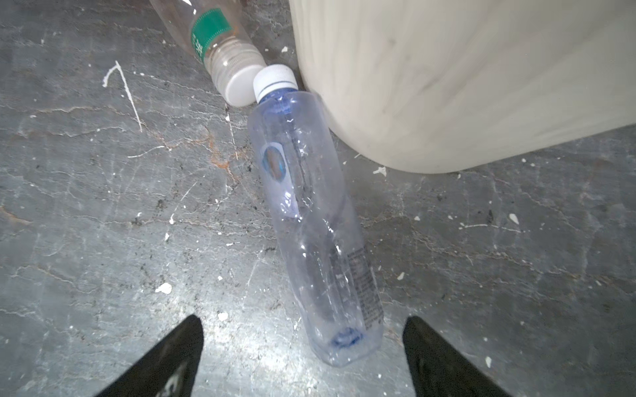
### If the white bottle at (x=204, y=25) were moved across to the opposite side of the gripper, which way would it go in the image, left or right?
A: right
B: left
A

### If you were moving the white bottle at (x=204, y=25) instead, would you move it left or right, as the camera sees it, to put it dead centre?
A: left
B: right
B

